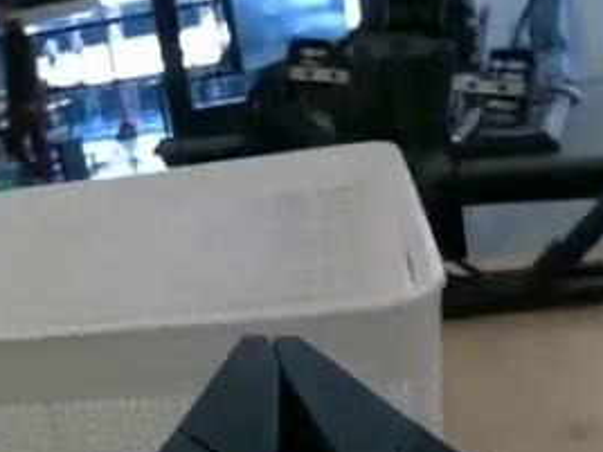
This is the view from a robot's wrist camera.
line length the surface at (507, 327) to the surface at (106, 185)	419 millimetres
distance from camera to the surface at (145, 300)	505 millimetres
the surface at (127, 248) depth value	498 millimetres
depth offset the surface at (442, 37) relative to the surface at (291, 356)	464 millimetres
